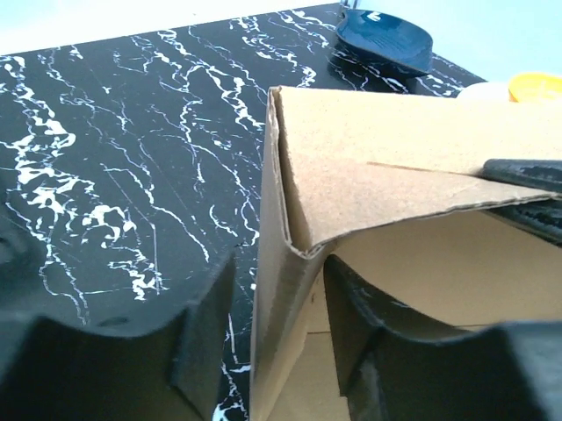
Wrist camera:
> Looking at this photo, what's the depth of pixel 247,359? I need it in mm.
224 mm.
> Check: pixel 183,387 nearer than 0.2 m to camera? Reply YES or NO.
YES.
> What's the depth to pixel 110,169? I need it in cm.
31.9 cm.
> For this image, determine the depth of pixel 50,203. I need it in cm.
28.5 cm.
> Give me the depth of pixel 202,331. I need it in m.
0.091 m.
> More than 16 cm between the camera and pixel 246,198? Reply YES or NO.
YES.
